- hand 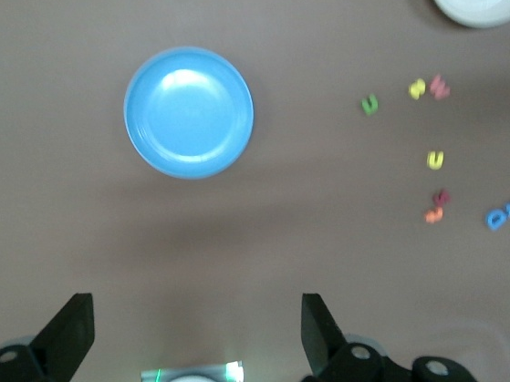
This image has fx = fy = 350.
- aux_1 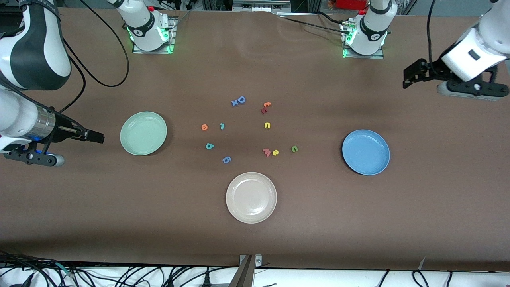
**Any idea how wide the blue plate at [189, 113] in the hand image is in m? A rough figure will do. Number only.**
0.20

